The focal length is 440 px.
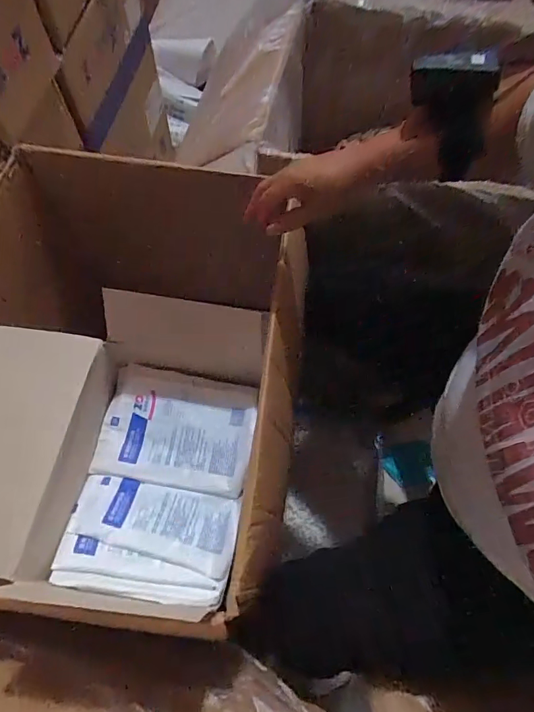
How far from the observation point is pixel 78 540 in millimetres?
481

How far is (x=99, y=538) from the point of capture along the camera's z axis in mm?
486

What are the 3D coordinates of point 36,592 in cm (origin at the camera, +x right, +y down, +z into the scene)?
(-23.3, 23.9, 44.3)

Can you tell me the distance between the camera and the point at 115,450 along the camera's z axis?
1.781 ft

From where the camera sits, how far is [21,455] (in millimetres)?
541

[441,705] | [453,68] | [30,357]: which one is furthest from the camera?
[30,357]

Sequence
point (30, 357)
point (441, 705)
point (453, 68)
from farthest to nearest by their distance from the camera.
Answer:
point (30, 357) > point (441, 705) > point (453, 68)

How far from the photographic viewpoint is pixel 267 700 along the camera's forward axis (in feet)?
1.484

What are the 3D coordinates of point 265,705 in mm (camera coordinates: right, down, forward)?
(-2, 355, 446)

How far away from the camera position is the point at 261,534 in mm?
448

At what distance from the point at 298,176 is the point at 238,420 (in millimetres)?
296

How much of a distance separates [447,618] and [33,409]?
22.45 inches

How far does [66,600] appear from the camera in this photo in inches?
17.54

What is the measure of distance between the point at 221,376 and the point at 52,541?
0.892ft

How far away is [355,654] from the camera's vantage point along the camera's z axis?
52.9cm

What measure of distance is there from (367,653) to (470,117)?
23.43 inches

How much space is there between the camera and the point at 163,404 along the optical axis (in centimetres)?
56.5

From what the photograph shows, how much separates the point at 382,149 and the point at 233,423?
1.154ft

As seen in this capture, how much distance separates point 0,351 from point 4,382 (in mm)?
38

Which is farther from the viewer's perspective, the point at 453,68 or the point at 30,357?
the point at 30,357

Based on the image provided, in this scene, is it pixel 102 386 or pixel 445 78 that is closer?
pixel 445 78

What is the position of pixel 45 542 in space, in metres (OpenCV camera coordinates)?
(-0.239, 0.201, 0.473)

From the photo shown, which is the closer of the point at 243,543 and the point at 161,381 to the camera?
the point at 243,543
